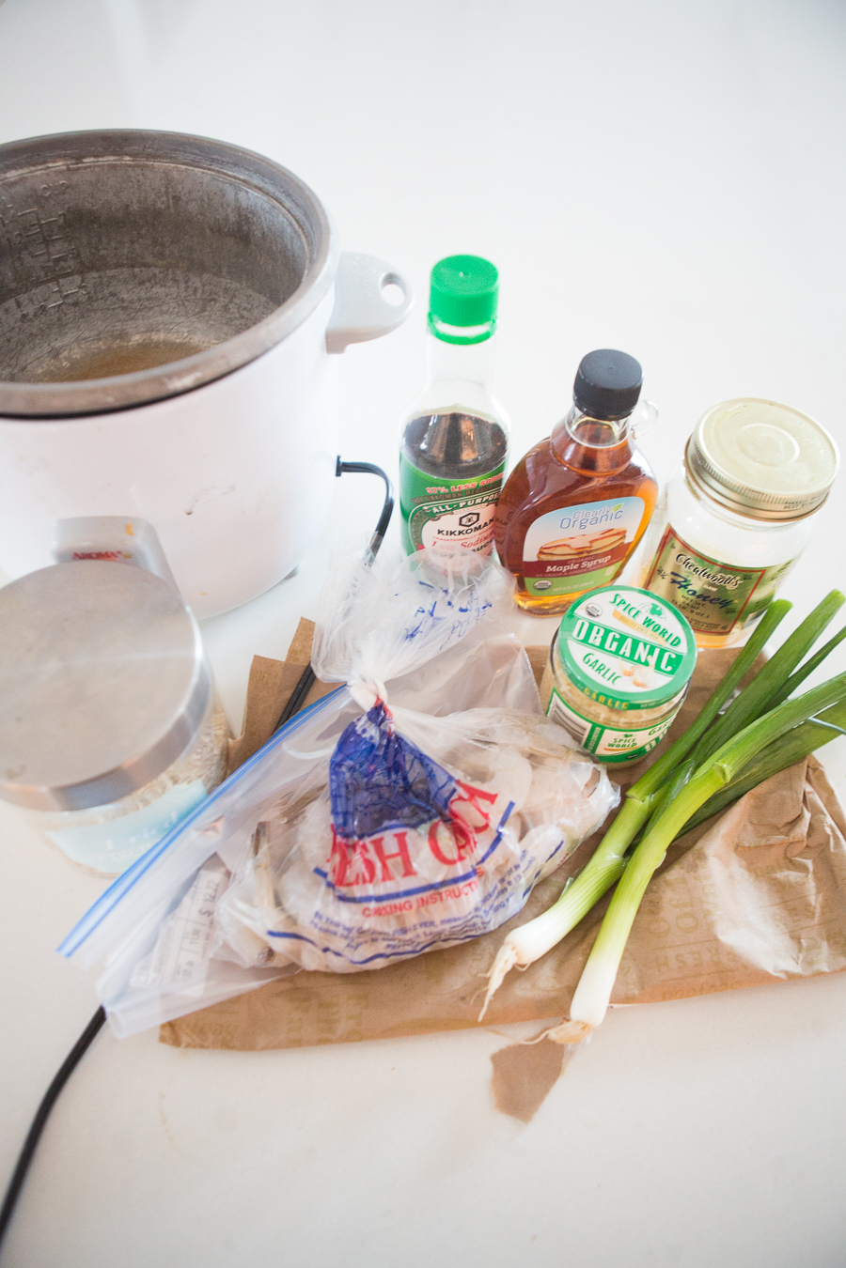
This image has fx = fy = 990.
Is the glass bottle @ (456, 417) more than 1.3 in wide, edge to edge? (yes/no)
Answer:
Yes
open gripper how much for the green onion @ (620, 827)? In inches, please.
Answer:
Something like 0.5 in.
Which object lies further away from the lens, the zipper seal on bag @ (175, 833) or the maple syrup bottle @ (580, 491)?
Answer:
Probably the maple syrup bottle.
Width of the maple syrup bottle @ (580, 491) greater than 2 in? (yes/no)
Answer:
Yes
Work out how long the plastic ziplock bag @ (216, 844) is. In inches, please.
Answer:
Approximately 11.3 in.
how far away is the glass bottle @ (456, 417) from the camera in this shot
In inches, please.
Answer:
21.9 in or so.
